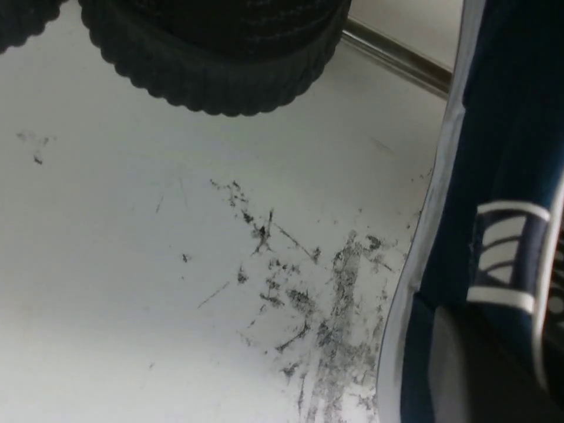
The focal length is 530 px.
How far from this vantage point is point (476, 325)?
106mm

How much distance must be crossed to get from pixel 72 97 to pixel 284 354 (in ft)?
0.494

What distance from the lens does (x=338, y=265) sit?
257 mm

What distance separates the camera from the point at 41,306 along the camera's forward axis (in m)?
0.224

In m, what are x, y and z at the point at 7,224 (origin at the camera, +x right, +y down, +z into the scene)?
(-0.117, 0.006, 0.223)

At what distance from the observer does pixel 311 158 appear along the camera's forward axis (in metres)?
0.258

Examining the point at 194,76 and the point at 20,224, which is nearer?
the point at 194,76

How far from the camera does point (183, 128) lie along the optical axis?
0.803 ft

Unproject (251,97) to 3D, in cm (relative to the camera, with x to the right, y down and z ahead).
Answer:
(-0.9, -3.4, 16.0)

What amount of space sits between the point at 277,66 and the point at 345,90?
0.387 ft

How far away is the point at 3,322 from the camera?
220 millimetres

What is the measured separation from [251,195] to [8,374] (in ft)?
0.424

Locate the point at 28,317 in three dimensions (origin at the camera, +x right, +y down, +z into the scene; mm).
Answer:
(-108, 45, 222)

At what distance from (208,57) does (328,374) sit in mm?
165

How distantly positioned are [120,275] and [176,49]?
0.404 ft

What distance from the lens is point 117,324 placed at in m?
0.231

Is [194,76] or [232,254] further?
[232,254]

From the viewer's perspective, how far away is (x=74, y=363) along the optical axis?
0.225 metres

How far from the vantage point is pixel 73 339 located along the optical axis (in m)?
0.226

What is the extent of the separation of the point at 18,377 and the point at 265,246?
11.9 cm
